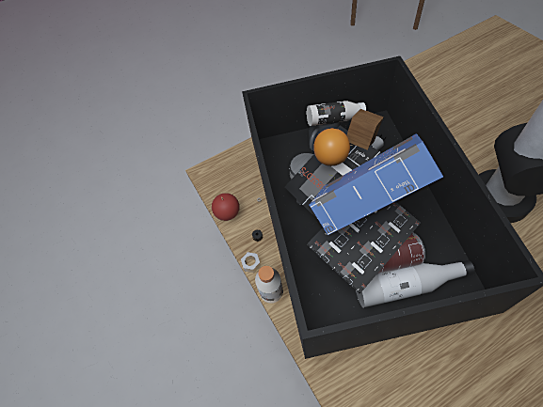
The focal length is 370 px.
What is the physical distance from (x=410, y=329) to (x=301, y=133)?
1.898 ft

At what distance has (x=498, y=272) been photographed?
0.702 m

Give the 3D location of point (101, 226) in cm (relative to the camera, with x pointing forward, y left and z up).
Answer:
(173.3, 80.5, -10.7)

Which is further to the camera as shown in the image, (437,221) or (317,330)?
(437,221)

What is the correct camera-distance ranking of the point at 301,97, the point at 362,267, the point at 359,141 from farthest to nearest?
the point at 301,97
the point at 359,141
the point at 362,267

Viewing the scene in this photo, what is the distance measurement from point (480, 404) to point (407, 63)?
3.060ft

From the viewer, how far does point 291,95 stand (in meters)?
0.936

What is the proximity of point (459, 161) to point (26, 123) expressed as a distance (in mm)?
2366

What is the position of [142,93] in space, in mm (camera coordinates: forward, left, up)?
(2224, 779, 665)

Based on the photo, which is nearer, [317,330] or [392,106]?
[317,330]

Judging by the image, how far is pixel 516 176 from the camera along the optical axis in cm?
71.1

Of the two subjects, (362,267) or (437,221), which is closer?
(362,267)

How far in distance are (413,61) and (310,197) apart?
62.6 cm

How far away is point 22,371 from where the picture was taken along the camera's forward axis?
4.611 feet

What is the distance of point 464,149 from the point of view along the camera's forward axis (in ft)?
3.134

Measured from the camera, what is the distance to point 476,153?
3.101 feet

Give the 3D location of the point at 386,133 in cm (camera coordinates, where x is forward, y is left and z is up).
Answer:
(100.8, -31.1, 19.1)

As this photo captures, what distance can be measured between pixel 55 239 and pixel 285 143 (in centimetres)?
130.8

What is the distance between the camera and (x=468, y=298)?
23.25 inches

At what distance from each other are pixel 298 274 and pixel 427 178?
1.172ft

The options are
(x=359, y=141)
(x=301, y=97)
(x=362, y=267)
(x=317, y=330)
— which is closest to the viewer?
(x=317, y=330)

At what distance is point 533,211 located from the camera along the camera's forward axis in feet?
2.770

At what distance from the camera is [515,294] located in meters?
0.619
